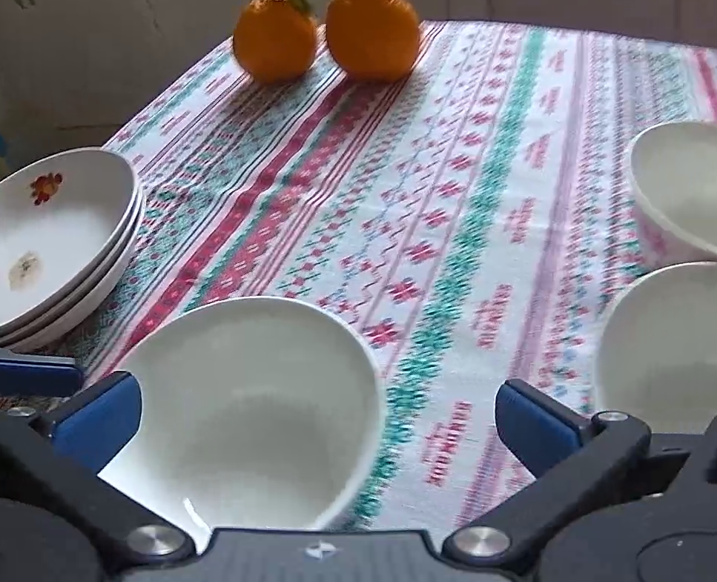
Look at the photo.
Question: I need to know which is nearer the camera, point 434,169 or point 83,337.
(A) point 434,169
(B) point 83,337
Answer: (B) point 83,337

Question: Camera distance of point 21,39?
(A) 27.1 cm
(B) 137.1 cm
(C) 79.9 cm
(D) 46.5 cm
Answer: (B) 137.1 cm

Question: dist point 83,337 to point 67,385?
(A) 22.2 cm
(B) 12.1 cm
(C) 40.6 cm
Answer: (B) 12.1 cm

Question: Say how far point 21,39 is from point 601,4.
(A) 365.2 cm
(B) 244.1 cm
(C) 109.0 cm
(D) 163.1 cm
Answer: (D) 163.1 cm

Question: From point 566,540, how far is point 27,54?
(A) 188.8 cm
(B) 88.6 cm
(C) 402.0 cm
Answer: (A) 188.8 cm

